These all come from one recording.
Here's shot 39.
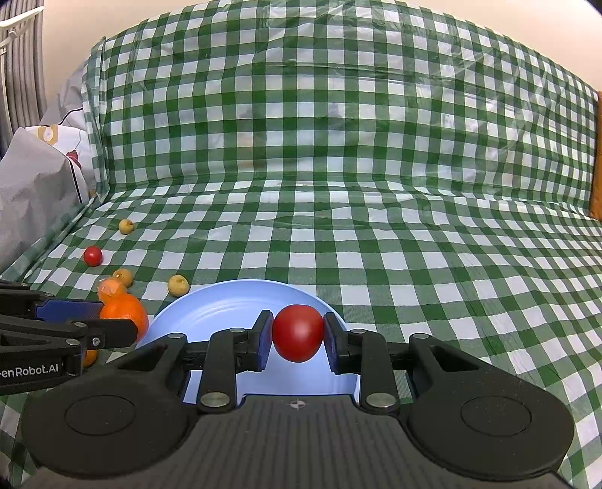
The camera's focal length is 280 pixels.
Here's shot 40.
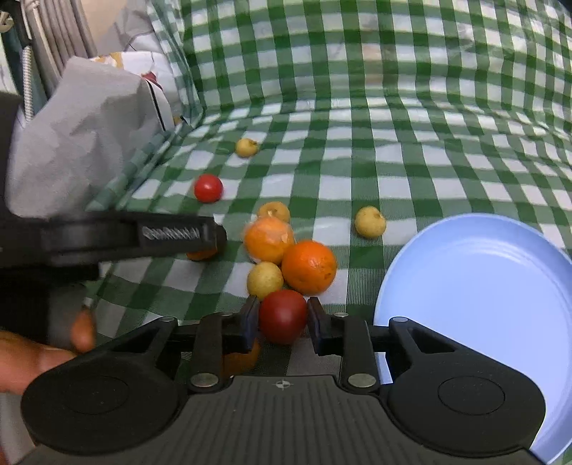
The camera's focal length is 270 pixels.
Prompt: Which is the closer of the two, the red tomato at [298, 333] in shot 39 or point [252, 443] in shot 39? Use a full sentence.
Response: Between point [252, 443] in shot 39 and the red tomato at [298, 333] in shot 39, the nearer to the camera turns out to be point [252, 443] in shot 39.

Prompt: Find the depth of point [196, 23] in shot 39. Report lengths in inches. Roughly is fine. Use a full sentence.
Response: Point [196, 23] in shot 39 lies at roughly 16 inches from the camera.

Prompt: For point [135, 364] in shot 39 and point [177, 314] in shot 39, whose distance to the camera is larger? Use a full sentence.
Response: Seen from the camera, of point [135, 364] in shot 39 and point [177, 314] in shot 39 the further one is point [177, 314] in shot 39.

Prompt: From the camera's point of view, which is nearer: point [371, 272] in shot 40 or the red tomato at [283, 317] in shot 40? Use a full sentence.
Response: Between the red tomato at [283, 317] in shot 40 and point [371, 272] in shot 40, the nearer to the camera turns out to be the red tomato at [283, 317] in shot 40.

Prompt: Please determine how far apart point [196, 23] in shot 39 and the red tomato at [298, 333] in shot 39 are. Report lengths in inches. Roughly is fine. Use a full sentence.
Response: The estimated distance from the red tomato at [298, 333] in shot 39 to point [196, 23] in shot 39 is 25 inches.

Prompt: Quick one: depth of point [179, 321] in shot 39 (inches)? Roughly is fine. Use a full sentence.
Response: Point [179, 321] in shot 39 is at a depth of 10 inches.

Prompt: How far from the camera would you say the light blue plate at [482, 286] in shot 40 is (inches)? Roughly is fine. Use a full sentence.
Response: The distance from the camera to the light blue plate at [482, 286] in shot 40 is 7 inches.

